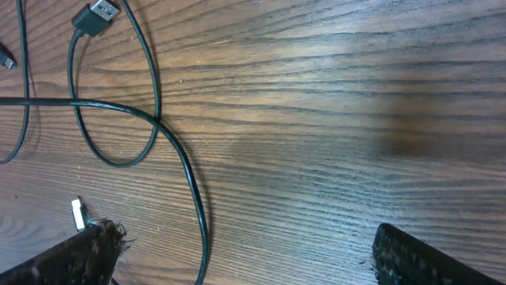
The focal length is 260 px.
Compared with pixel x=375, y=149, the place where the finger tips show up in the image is lower.
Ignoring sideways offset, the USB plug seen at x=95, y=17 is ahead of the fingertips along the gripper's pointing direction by 4.4in.
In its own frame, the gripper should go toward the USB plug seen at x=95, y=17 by 4.0in left and 3.0in up.
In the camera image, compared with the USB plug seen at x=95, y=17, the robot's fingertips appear lower.
